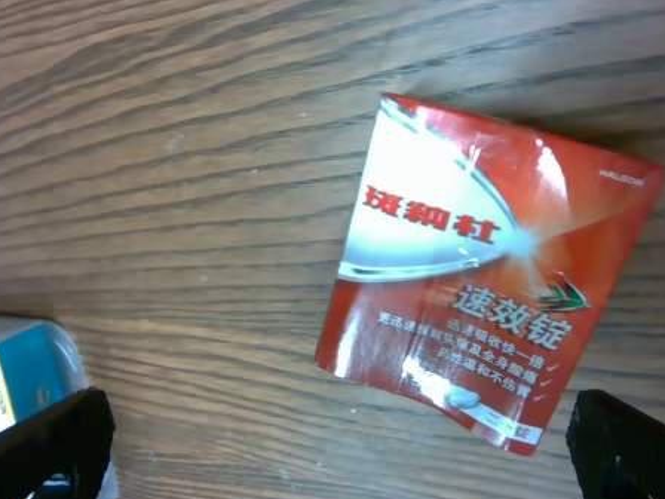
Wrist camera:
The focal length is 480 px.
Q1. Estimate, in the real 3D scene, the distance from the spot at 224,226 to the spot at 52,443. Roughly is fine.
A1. 12 cm.

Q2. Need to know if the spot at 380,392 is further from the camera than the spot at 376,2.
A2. Yes.

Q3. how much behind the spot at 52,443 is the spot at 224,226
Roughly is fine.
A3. 11 cm.

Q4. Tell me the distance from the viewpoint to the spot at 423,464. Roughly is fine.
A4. 19 cm.

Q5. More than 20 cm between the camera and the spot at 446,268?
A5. No.

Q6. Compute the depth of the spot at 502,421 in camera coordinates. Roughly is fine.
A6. 13 cm.

